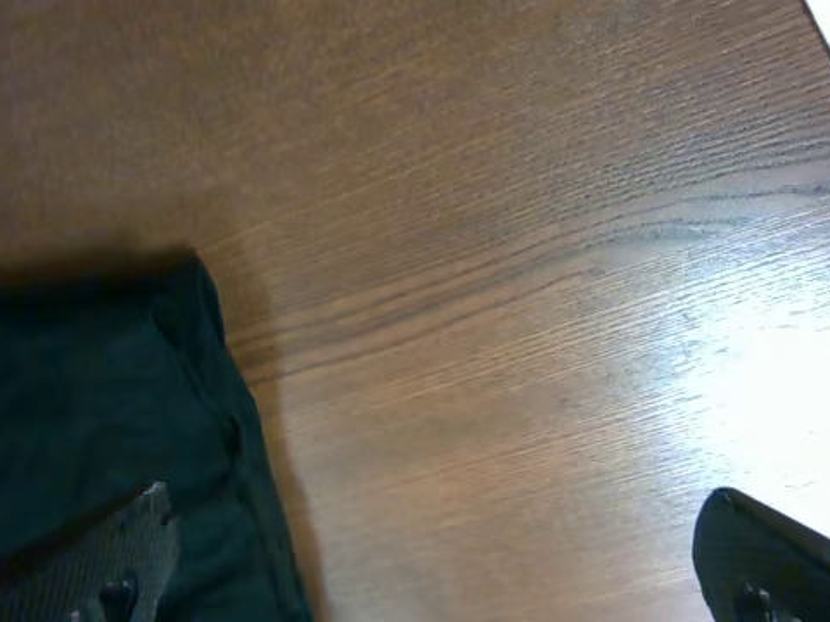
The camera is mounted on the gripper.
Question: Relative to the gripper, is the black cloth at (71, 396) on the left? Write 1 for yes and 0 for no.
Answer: 1

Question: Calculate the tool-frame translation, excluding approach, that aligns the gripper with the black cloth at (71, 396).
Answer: left by 16.7 cm and down by 7.1 cm

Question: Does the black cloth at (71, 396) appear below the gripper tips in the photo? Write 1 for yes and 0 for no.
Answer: 0

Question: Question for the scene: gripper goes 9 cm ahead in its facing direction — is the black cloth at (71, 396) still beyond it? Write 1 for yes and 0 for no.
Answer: 1

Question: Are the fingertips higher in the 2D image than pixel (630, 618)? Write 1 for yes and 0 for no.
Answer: 1

